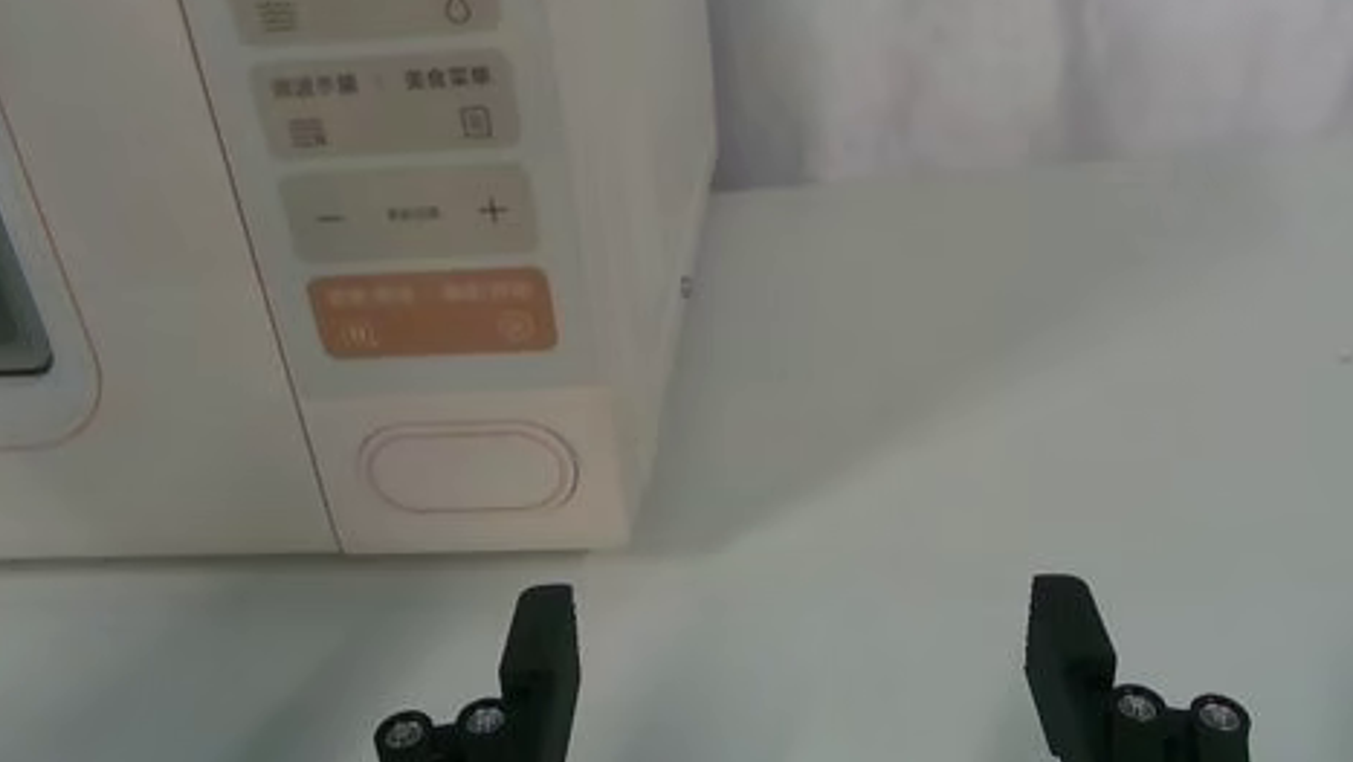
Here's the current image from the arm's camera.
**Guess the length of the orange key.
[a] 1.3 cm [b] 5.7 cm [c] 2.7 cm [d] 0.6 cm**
b

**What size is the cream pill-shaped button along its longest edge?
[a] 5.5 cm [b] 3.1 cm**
a

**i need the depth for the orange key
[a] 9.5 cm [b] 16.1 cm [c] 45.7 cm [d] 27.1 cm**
d

